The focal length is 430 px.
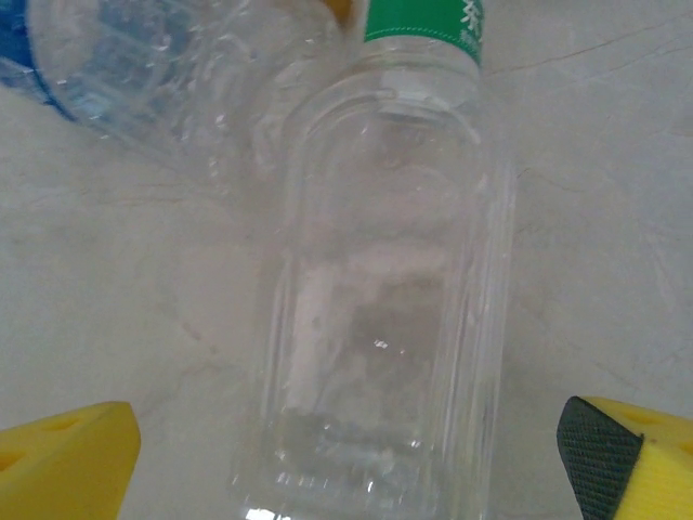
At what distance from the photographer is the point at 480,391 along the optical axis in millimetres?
136

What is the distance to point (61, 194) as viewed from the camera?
178 mm

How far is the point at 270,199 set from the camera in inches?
6.27

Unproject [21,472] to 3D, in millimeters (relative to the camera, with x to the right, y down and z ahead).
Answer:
(-48, 31, 63)

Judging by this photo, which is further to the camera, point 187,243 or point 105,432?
point 187,243

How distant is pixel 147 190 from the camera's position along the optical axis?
170mm

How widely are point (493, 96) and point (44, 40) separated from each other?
140 mm

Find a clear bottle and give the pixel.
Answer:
(379, 303)

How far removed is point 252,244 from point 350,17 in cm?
8.2

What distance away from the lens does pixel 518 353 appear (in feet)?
0.444

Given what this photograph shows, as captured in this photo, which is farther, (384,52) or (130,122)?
(130,122)

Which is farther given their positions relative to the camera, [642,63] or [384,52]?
[642,63]

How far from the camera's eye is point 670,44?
0.459ft

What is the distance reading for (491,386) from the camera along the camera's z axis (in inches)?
5.34

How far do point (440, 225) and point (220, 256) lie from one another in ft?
0.266

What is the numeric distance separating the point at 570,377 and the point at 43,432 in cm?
13.7

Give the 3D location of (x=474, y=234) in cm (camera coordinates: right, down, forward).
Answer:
(4.5, -0.9, 14.3)

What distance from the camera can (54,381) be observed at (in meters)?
0.166
